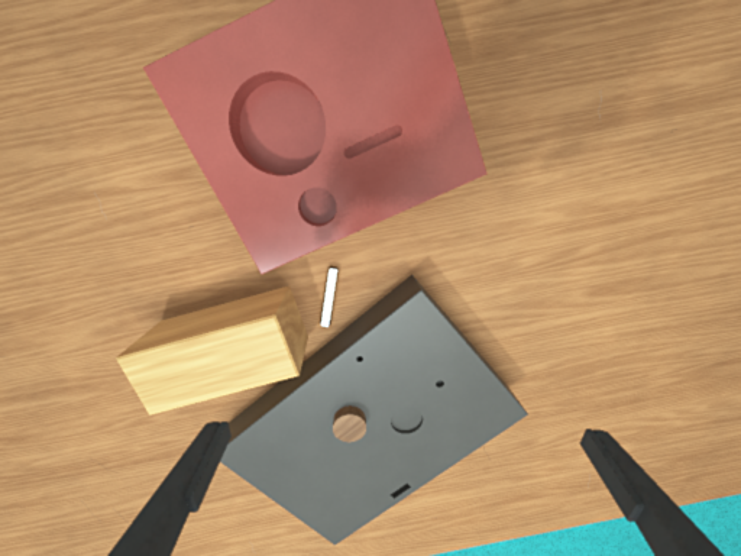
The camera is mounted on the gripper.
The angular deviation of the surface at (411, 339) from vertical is 90°.
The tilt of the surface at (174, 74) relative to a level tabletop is 0°.
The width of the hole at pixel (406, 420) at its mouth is 23 mm.
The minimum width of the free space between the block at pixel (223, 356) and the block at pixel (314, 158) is 29 mm.
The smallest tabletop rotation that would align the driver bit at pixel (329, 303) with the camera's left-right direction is 80°.
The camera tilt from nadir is 19°.
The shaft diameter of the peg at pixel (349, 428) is 22 mm.
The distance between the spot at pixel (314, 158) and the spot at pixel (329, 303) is 103 mm.
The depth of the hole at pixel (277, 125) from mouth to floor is 15 mm.
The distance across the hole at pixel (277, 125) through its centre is 41 mm.
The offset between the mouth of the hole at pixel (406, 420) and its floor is 4 mm.
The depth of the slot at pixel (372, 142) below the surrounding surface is 3 mm.
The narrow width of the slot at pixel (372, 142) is 5 mm.
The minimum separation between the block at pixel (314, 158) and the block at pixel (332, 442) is 55 mm.
